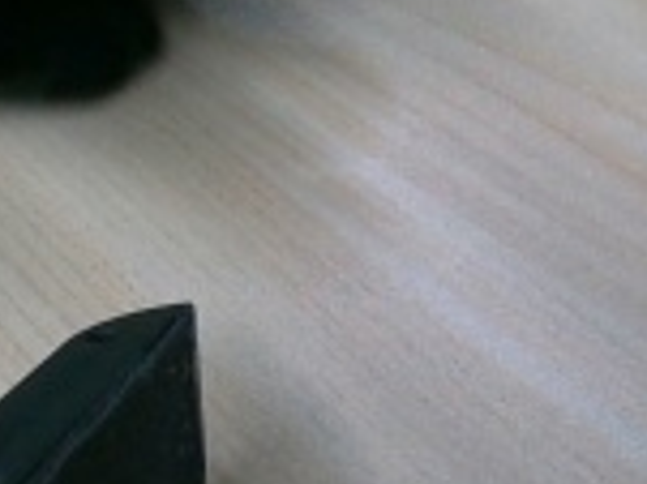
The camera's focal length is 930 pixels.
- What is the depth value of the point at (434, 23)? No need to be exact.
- Around 14 cm.
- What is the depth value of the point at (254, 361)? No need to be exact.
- Around 11 cm.
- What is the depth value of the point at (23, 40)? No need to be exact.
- Around 14 cm.
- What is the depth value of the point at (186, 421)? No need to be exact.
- Around 9 cm.
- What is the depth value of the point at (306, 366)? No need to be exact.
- Around 11 cm.
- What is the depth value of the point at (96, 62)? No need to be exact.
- Around 14 cm.
